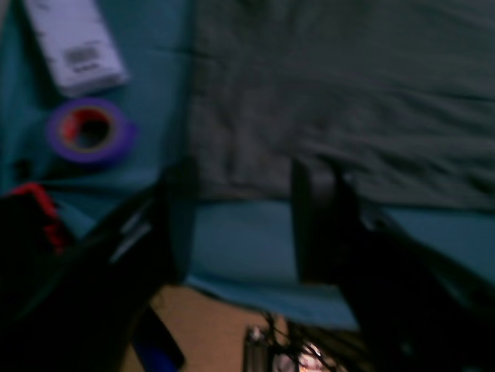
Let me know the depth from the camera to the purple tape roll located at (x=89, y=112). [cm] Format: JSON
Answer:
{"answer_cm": 21.5}
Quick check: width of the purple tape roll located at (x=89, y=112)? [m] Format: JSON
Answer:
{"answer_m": 0.057}
